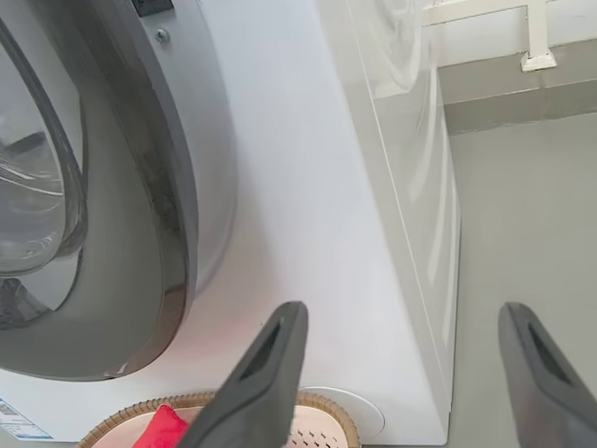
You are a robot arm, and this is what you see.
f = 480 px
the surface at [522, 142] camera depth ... 89.7 cm
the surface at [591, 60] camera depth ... 93.4 cm
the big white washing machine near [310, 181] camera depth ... 31.2 cm
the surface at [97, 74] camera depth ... 25.2 cm
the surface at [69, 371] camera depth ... 43.5 cm
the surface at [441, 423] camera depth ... 43.9 cm
